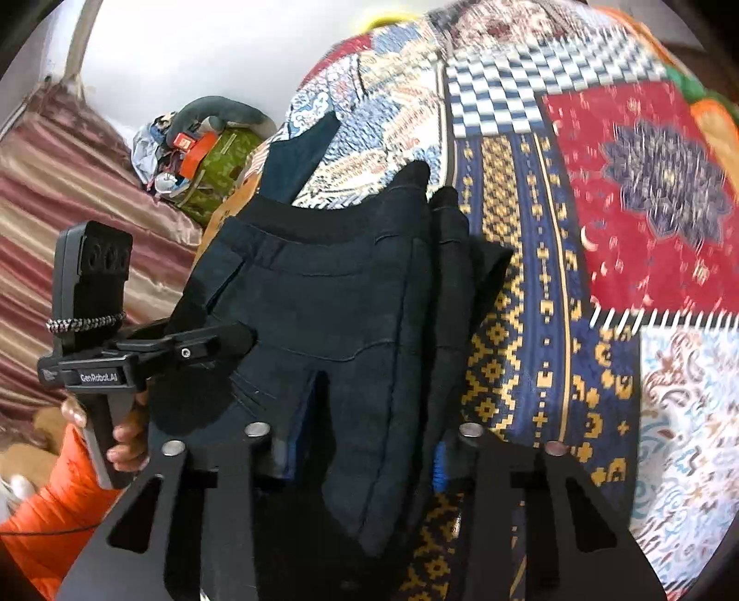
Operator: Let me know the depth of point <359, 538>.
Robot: around 2.7in
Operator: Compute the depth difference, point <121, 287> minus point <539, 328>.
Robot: around 2.4in
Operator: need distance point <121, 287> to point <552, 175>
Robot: around 13.4in
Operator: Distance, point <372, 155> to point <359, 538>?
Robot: around 11.0in
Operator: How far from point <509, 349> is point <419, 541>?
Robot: around 3.6in
